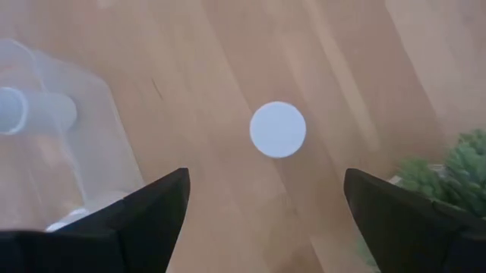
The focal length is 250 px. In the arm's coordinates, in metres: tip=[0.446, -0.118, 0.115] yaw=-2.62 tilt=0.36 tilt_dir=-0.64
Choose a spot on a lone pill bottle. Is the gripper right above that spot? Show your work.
Lone pill bottle: pixel (279, 129)
Spot straight below the gripper: (273, 152)
Gap right in the picture ≈ 0.005 m
Gap up in the picture ≈ 0.021 m
Picture right, in the arm's axes = (cos(yaw), sin(yaw)) = (cos(-2.62), sin(-2.62)) = (-0.867, -0.498)
Picture up, in the arm's axes = (-sin(yaw), cos(yaw)) = (0.498, -0.867)
Move = gap right × picture right + gap up × picture up = 0.005 × (-0.867, -0.498) + 0.021 × (0.498, -0.867) = (0.006, -0.021) m
Goal = tip + move = (0.446, -0.118) + (0.006, -0.021) = (0.452, -0.139) m
Distance to move = √(0.006² + (-0.021)²) = 0.022 m
Lined up (within 0.02 m)? 0.022 ≥ 0.02, so no
